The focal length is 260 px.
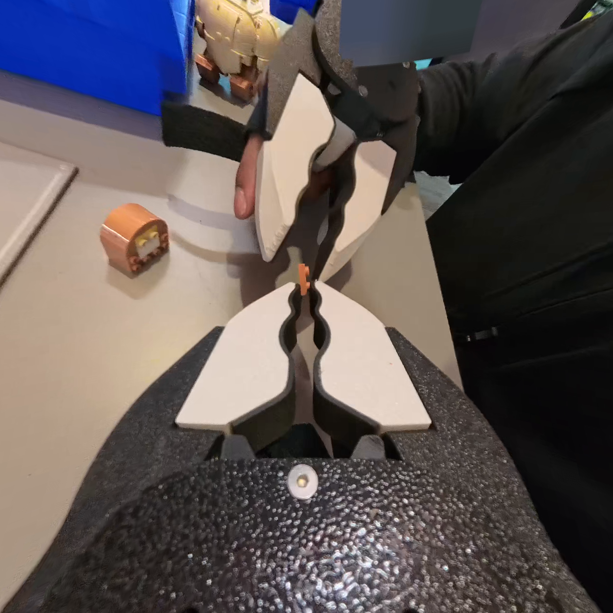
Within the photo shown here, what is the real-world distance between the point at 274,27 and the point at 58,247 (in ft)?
0.902

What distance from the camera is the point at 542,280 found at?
0.206m

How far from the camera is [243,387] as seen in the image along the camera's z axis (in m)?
0.072

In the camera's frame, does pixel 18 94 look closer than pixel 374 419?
No

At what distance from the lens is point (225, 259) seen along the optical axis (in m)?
0.188

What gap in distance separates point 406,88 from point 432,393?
17.7 centimetres

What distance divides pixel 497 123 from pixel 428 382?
0.345 meters

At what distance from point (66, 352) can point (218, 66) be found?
0.950 ft

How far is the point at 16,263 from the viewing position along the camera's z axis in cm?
13.7

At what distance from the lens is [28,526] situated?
0.101 m

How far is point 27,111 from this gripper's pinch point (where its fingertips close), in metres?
0.229

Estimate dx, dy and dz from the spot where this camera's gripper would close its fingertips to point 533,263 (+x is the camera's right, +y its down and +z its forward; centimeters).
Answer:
(19.0, -2.5, 7.1)

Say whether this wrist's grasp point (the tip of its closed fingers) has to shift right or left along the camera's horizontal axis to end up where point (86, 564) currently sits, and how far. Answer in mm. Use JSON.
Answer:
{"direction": "left", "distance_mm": 33}

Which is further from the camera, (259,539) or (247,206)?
(247,206)

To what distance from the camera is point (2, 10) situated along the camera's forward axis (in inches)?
6.07

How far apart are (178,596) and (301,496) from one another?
0.022 meters

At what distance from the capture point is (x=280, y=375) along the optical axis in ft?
0.247

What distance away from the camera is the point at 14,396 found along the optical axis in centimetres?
11.5

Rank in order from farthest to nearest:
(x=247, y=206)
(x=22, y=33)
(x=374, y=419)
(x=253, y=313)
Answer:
(x=22, y=33)
(x=247, y=206)
(x=253, y=313)
(x=374, y=419)

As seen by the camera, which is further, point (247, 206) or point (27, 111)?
point (27, 111)

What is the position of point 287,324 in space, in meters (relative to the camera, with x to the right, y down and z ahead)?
(-0.007, 0.007, 0.096)

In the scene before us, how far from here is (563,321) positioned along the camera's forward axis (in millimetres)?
190

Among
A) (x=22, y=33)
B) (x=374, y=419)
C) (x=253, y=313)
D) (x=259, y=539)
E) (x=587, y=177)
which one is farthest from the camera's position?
(x=587, y=177)

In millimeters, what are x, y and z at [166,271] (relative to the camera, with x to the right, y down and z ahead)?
(-91, -23, 167)

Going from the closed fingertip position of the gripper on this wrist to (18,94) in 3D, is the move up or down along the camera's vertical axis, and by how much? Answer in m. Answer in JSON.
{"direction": "up", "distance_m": 0.137}

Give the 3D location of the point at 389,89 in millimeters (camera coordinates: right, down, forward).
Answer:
(47, -125, 147)

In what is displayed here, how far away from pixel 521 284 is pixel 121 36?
34.7 centimetres
